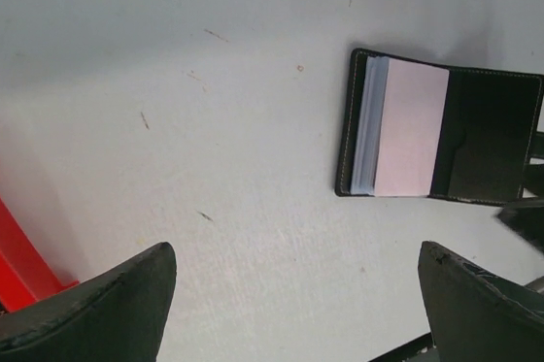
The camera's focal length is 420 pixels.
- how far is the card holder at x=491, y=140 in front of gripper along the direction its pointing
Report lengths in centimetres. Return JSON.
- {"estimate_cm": 15.4}
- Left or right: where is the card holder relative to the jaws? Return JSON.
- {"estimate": "right"}
